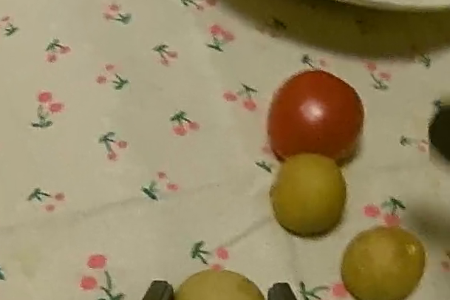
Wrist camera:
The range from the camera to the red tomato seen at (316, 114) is 19.7 centimetres.
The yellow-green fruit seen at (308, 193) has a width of 2.6 centimetres.
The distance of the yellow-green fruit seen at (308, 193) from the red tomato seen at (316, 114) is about 3.2 centimetres.
